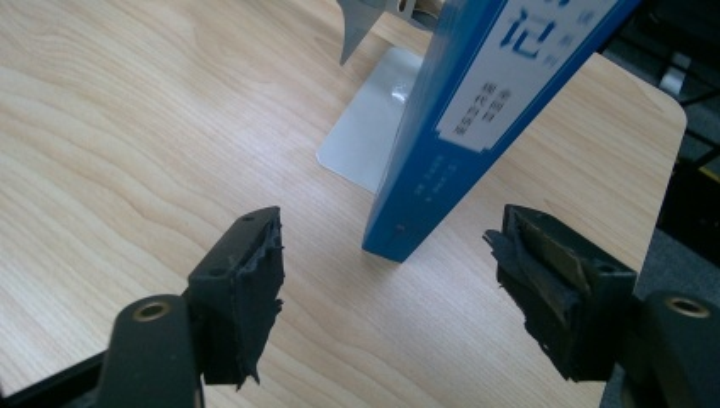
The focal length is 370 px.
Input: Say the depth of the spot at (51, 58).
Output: 24.9 cm
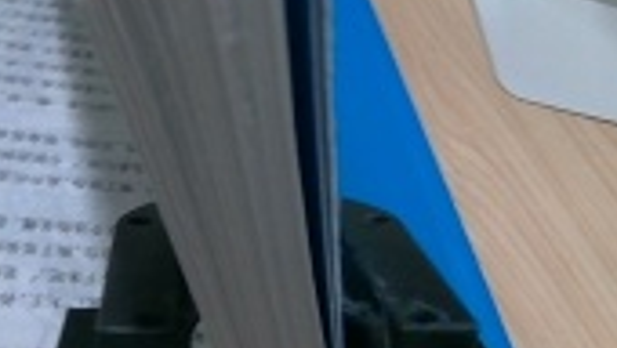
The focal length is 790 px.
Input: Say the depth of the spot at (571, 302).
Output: 24.2 cm
